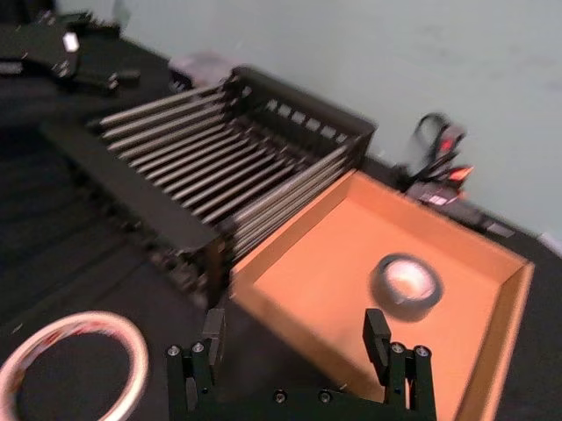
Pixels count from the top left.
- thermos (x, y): not in view
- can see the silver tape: yep
